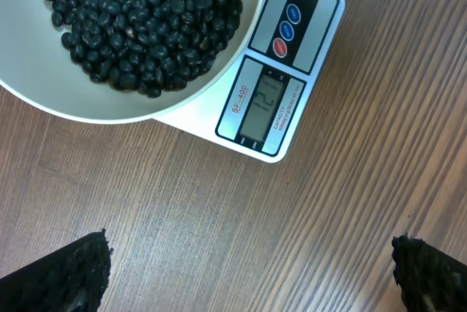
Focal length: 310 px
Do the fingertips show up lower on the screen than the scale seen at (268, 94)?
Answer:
Yes.
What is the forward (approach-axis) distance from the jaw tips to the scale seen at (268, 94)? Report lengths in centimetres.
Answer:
17.3 centimetres.
